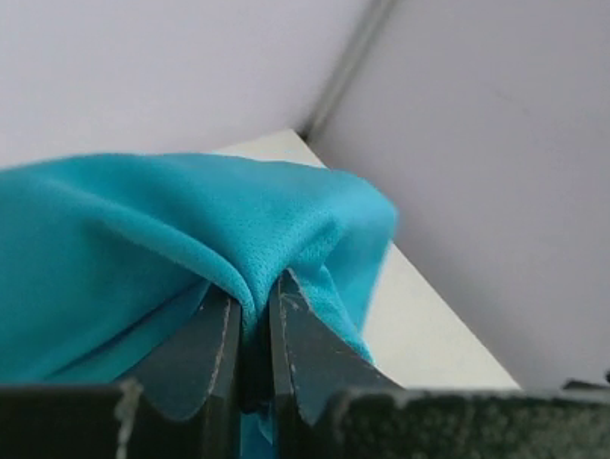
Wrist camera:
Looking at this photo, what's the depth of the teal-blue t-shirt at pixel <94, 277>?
About 14.7 centimeters
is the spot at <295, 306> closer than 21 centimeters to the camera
Yep
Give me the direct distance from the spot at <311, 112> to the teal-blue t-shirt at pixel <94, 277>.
About 89.2 centimeters
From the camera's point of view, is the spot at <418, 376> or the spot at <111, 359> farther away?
The spot at <418, 376>
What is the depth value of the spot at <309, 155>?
About 100.9 centimeters
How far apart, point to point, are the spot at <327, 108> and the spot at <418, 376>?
About 48.1 centimeters
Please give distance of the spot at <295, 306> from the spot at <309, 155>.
About 90.7 centimeters
